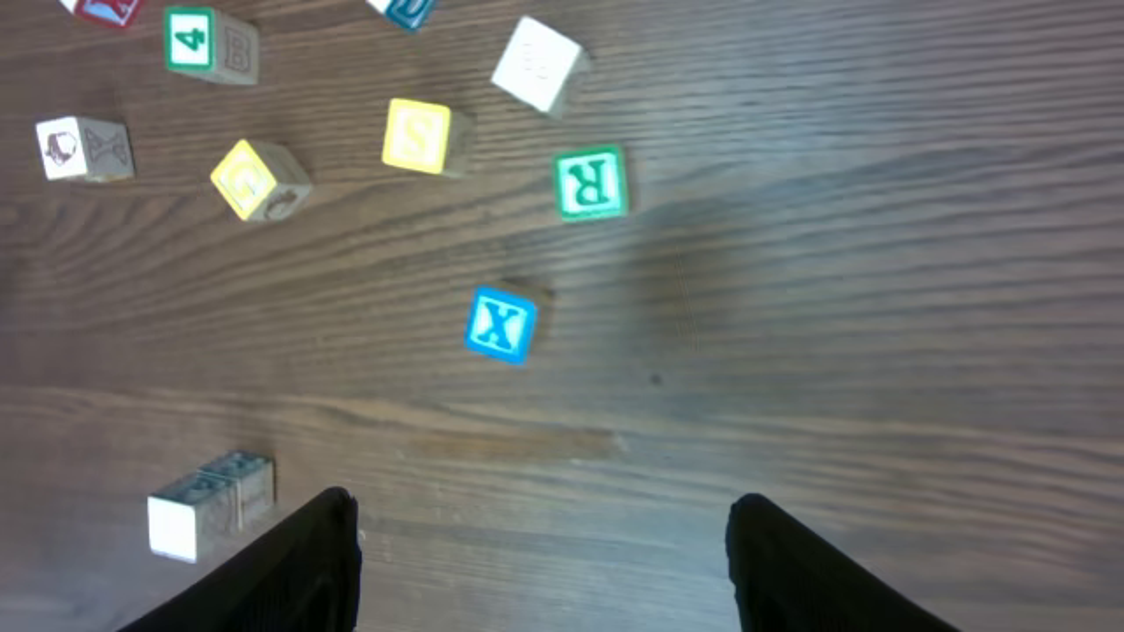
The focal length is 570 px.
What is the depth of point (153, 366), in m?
0.356
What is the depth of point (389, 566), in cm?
33.6
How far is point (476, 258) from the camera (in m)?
0.294
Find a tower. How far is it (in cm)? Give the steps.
Location: (211, 501)
Edges: (191, 473), (230, 535)
Apparent span = sqrt((230 - 191)^2 + (535 - 473)^2) = 73 px
Physical span: about 4.1 cm
Distance = focal length * physical span / apparent span = 570 * 4.1 / 73 = 32.0 cm
